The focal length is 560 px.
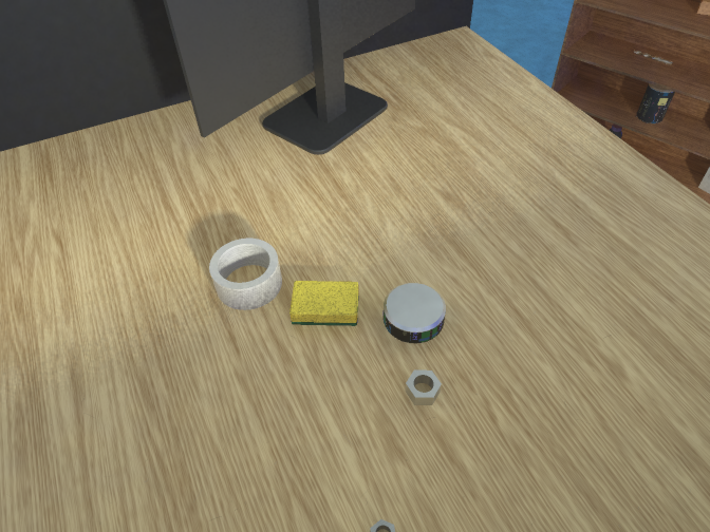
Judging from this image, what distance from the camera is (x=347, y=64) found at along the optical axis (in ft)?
4.158

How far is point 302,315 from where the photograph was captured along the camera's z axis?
773 mm

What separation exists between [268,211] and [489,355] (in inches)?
17.17

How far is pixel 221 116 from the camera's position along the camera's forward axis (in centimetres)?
91.2

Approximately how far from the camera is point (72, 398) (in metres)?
0.723

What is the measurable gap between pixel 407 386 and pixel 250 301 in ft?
0.837

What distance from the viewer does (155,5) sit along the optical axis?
1.034 meters

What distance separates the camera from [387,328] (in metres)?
0.774

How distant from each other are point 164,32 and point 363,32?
15.15 inches

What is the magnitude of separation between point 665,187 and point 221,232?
0.751 metres

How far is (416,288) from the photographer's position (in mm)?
785

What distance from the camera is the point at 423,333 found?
0.744 metres

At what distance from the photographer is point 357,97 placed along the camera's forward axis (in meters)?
1.158

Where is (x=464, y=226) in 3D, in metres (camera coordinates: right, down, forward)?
(0.177, -0.064, 0.914)

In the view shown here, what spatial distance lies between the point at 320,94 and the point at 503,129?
0.357 metres

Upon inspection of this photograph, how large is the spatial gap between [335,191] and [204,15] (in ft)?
1.127

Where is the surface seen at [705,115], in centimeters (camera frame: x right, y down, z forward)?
(103.0, -44.2, 167.3)

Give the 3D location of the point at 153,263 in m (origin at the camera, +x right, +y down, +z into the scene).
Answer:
(-0.317, -0.004, 0.878)
